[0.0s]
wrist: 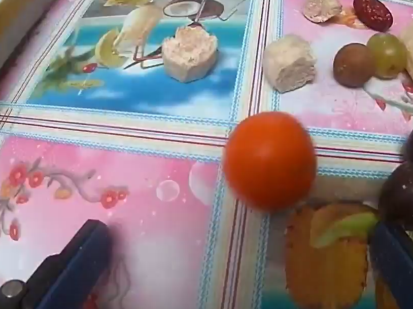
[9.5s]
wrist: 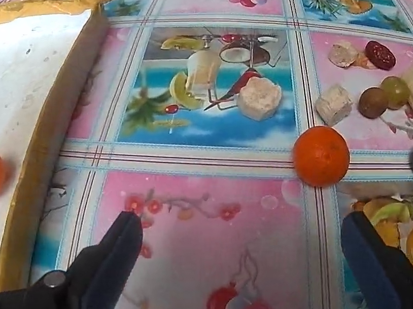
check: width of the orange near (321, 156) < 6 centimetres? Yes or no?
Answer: yes
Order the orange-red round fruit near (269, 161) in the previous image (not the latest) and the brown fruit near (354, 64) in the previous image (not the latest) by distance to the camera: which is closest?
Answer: That would be the orange-red round fruit.
